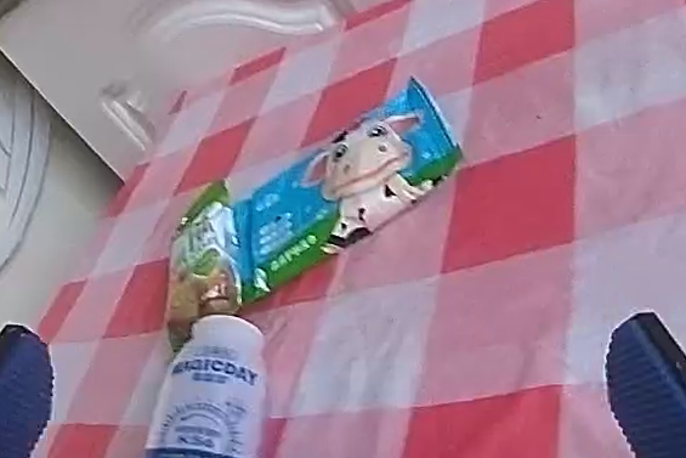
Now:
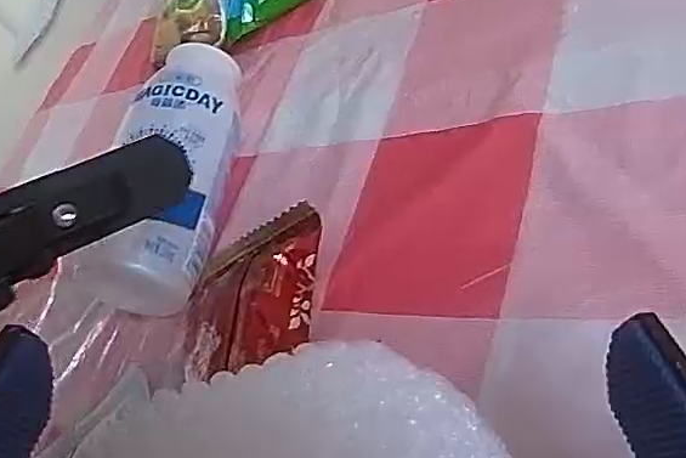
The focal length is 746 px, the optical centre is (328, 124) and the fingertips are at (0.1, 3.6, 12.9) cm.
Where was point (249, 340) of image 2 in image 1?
out of view
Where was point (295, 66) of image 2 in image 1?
[315, 332]
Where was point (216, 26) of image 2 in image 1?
[232, 291]
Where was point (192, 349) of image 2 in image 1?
out of view
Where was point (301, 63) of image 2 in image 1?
[321, 330]
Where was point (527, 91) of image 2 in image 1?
[548, 363]
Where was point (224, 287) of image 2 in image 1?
out of view
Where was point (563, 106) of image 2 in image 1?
[581, 376]
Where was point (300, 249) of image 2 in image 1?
out of view
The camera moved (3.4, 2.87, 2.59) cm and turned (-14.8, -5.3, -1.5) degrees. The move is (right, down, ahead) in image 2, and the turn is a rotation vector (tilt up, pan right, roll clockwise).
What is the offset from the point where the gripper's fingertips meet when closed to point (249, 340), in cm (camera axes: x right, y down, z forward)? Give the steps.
Match in image 1: out of view, so can't triangulate
Depth by eye ≈ 17.6 cm
Right of the camera ≈ -1.9 cm
Down from the camera ≈ 5.3 cm
Offset = (right, down, depth) − fingertips = (-1.9, 5.3, 17.6) − (0.1, 3.6, 12.9) = (-2.0, 1.7, 4.7) cm
Would closing now pinch that exact spot? no
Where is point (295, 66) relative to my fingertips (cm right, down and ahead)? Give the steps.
Match in image 1: (315, 332)
Lens distortion: small
With the camera's turn undone = (315, 332) rotated by (14.8, 5.3, 1.5) degrees = (381, 135)
Shift in x = 381 − 295 = 86 px
Pixels from centre = 381 − 328 = 53 px
Depth = (focal length × move right − pixels from centre × move ahead) ÷ shift = (746 × 3.4 − 53 × 2.59) ÷ 86 = (2536.4 − 137.27) ÷ 86 = 2399.13 ÷ 86 = 27.9 cm
Right of the camera = (x − centre x) × depth ÷ focal length = (295 − 328) × 27.9 ÷ 746 = -1.2 cm
Down from the camera = (y − centre y) × depth ÷ focal length = (66 − 124) × 27.9 ÷ 746 = -2.2 cm
Offset = (right, down, depth) − fingertips = (-1.2, -2.2, 27.9) − (0.1, 3.6, 12.9) = (-1.3, -5.8, 15.0) cm
Would closing now pinch that exact spot? no
